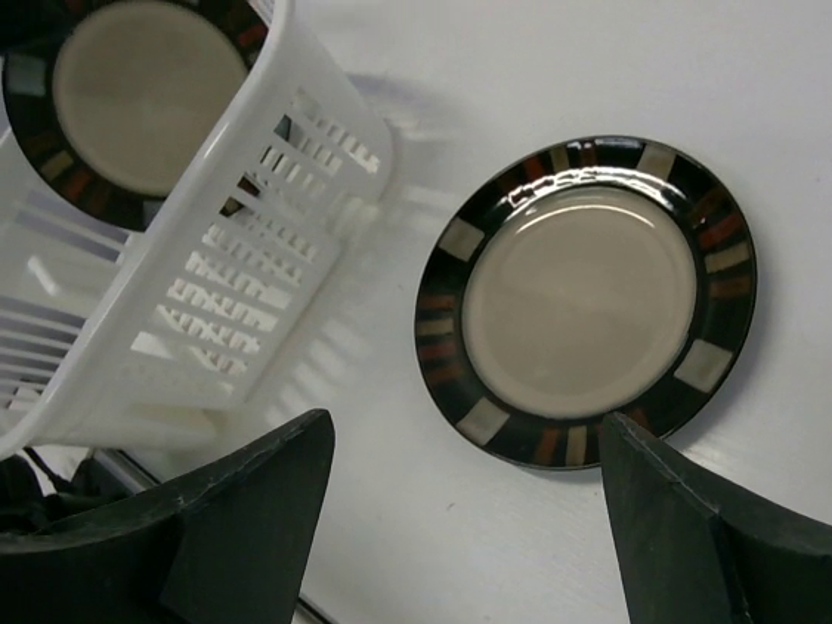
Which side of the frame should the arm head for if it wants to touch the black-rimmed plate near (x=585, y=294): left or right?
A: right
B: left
A
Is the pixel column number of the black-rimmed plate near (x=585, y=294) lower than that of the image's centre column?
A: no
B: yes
A
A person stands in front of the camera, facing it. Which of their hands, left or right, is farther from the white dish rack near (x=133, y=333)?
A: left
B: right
A
